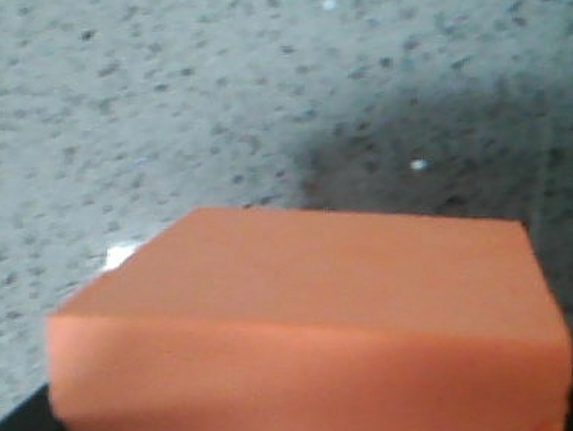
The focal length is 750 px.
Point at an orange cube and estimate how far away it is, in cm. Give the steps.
Pixel: (294, 391)
Opposite edges: (51, 390), (569, 390)
Size in pixels = 569 - 51 = 518 px
Real size: about 5.9 cm
Depth = focal length * real size / size in pixels = 750 * 5.9 / 518 = 8.5 cm
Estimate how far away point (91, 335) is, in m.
0.088
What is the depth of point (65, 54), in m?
0.182
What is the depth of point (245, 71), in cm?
17.3
